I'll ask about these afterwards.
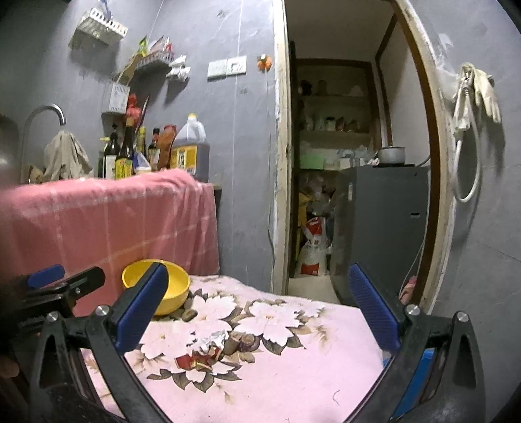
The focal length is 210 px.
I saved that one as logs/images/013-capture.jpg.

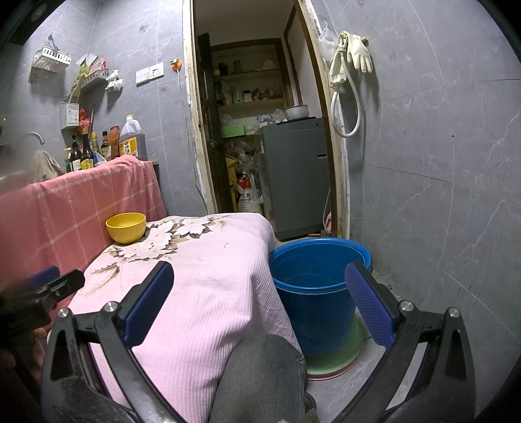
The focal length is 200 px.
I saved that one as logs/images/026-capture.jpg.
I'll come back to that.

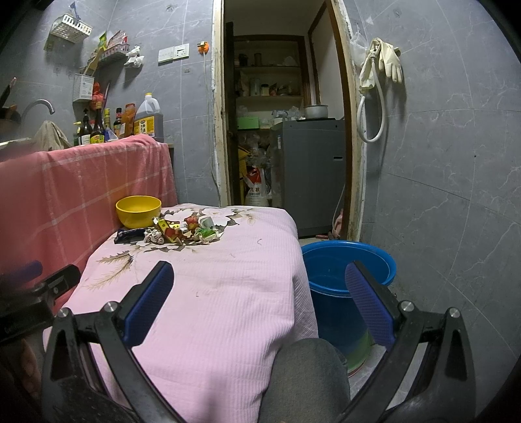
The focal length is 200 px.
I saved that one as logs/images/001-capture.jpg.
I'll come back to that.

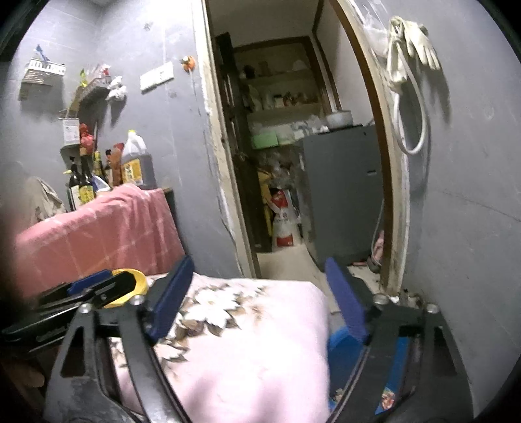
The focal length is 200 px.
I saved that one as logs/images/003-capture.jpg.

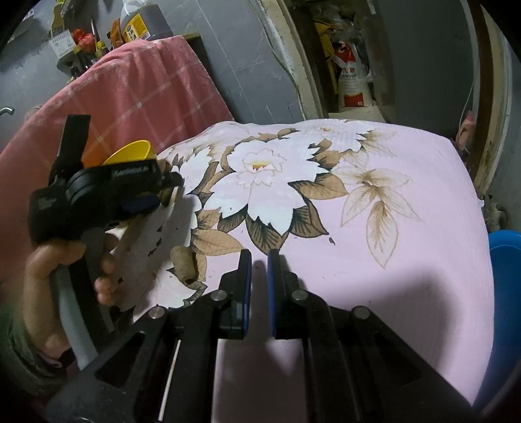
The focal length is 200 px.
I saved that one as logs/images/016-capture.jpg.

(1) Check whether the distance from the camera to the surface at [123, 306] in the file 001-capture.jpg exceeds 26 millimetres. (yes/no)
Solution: Yes
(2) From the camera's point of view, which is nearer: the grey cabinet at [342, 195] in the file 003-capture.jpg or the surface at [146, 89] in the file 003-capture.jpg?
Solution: The surface at [146, 89] in the file 003-capture.jpg
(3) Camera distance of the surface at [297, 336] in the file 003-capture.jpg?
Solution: 246 millimetres
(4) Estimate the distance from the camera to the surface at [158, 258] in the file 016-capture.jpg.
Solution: 181 millimetres
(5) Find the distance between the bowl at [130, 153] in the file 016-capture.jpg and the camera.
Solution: 289 millimetres
